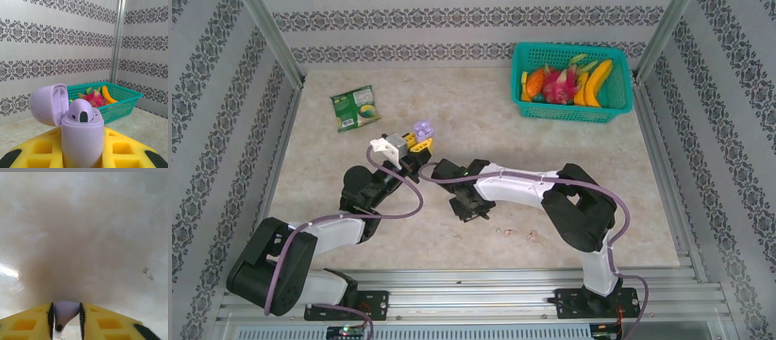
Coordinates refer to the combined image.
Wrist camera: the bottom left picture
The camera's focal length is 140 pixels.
measured depth of the lilac earbud located at (64, 311) - 9.1 centimetres
